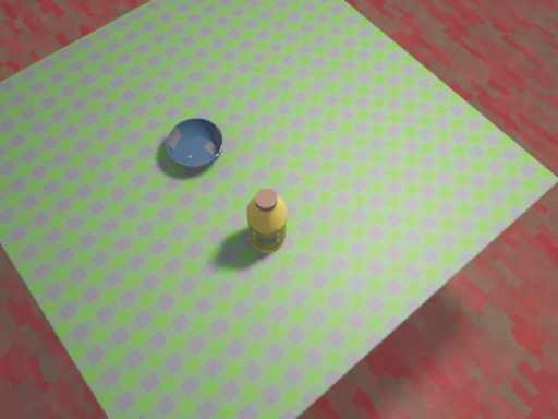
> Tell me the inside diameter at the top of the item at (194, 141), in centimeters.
9.3 centimeters
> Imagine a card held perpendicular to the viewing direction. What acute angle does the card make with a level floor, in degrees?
25°
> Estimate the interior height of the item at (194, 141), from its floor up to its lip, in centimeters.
3.3 centimeters
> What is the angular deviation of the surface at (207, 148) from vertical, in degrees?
89°
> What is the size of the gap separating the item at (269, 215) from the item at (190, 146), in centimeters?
12.2 centimeters
